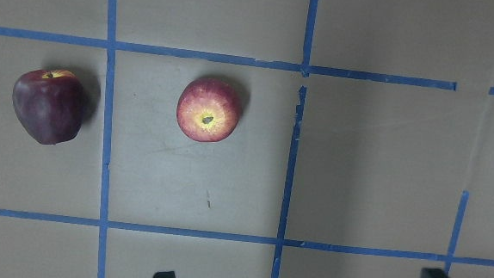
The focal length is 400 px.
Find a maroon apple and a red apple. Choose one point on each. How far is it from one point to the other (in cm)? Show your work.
Maroon apple: pixel (47, 104), depth: about 43.8 cm
Red apple: pixel (210, 108), depth: about 44.2 cm
Difference in the image plane: about 17.8 cm
Depth difference = 44.2 - 43.8 = 0.4 cm
Distance = sqrt(difference in the image plane^2 + depth difference^2) = sqrt(17.8^2 + 0.4^2) = 17.8 cm
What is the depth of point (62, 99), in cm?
44.5
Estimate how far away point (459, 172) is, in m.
0.532
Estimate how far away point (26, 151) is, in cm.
51.7
